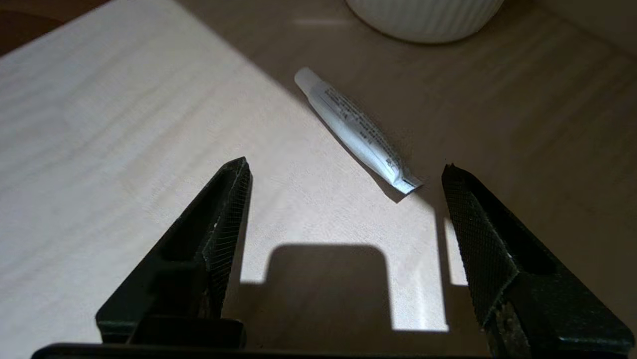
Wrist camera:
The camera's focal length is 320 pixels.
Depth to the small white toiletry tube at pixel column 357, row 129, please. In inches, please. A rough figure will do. About 5 in
